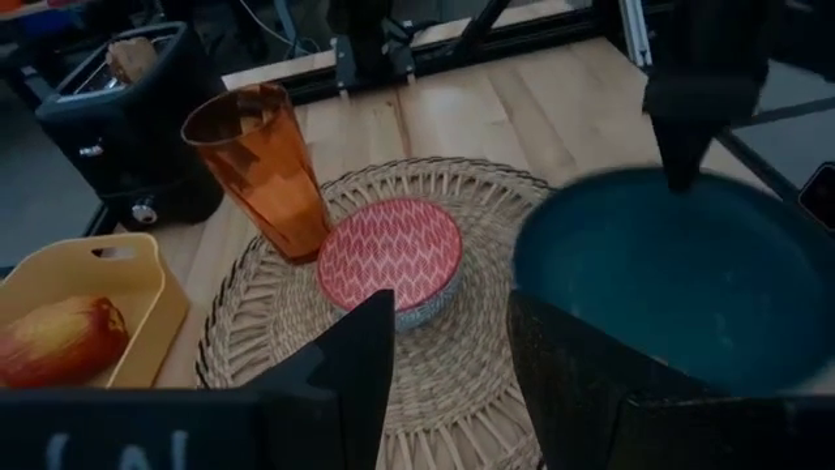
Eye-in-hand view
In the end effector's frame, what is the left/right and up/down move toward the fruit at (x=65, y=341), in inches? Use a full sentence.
12.0 inches to the left and 5.6 inches down should do it.
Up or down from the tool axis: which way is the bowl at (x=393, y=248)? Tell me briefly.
It's down in the gripper's frame.
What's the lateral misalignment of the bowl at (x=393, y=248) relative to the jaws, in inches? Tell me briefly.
Estimate: 1.3 inches to the left.
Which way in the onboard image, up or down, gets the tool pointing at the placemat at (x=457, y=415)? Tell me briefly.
Down, toward the placemat at (x=457, y=415).
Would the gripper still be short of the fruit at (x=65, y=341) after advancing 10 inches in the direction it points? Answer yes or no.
no
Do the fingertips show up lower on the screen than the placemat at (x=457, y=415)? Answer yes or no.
No.
